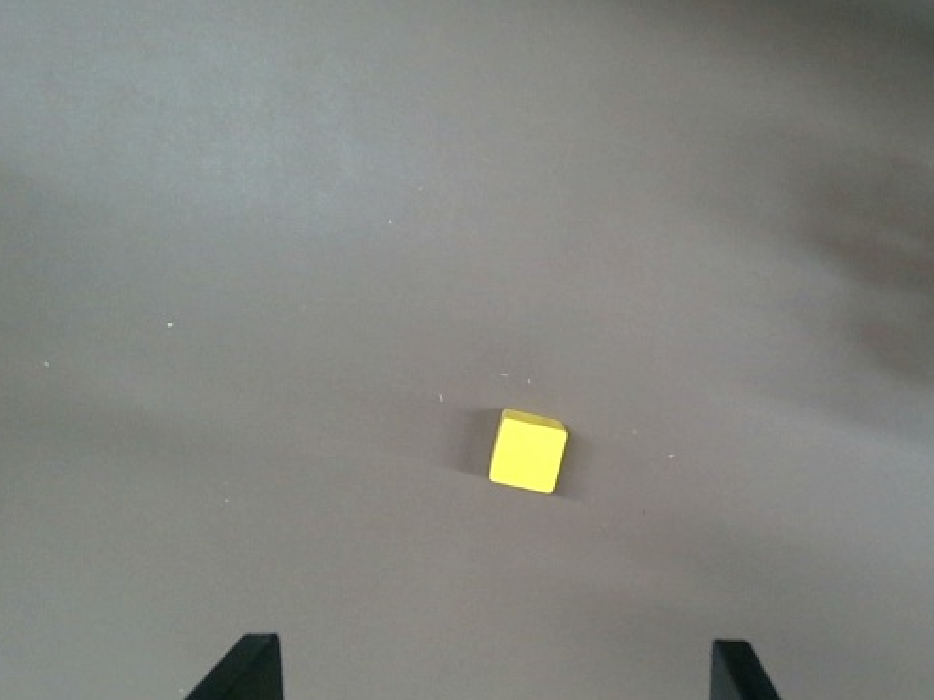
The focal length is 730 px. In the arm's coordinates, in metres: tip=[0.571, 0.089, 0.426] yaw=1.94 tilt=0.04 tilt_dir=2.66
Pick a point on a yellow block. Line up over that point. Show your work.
Yellow block: pixel (527, 451)
Where the gripper would land: (517, 425)
Error right in the picture: about 0.006 m
Error up in the picture: about -0.020 m
Picture right, in the arm's axes = (cos(yaw), sin(yaw)) = (cos(1.94), sin(1.94)) = (-0.361, 0.933)
Picture up, in the arm's axes = (-sin(yaw), cos(yaw)) = (-0.933, -0.361)
Move = error right * picture right + error up * picture up = 0.006 * (-0.361, 0.933) + (-0.020) * (-0.933, -0.361) = (0.016, 0.013) m
New position = tip + move = (0.571, 0.089) + (0.016, 0.013) = (0.587, 0.102) m
Length of the move = sqrt(0.016^2 + 0.013^2) = 0.021 m
Lined up before the move (within 0.02 m)? 0.021 >= 0.02, so no
